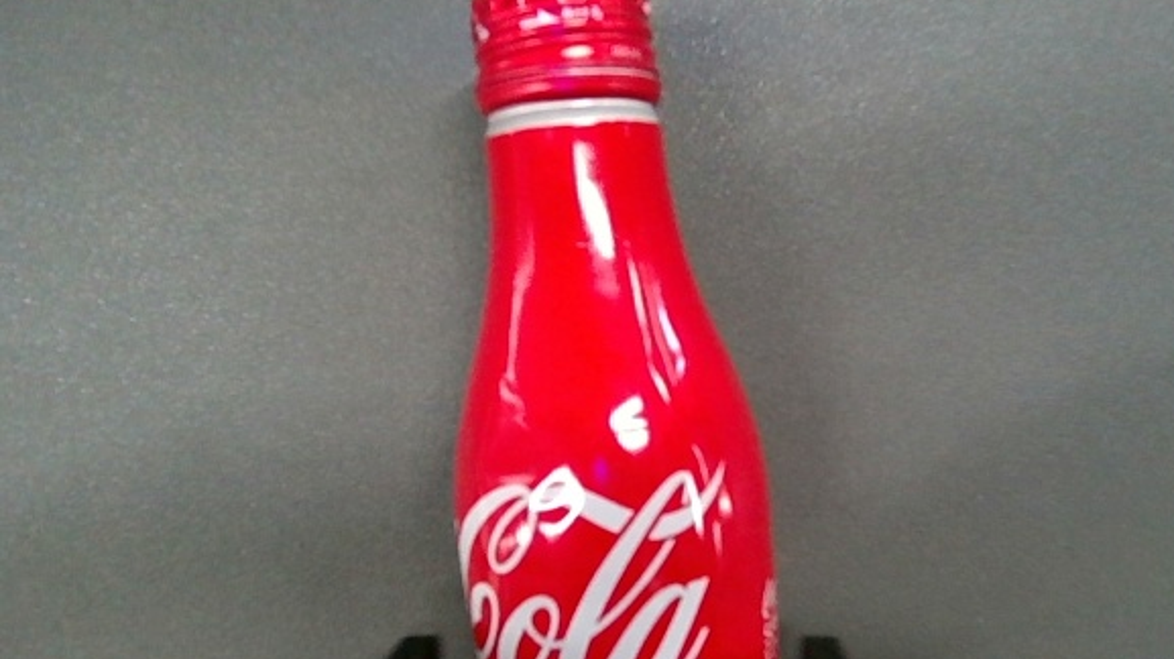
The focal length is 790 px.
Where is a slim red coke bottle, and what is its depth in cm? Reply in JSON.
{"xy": [607, 499], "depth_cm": 10.6}
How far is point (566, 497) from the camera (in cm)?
10.6
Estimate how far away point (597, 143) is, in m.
0.109
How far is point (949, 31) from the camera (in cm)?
14.4
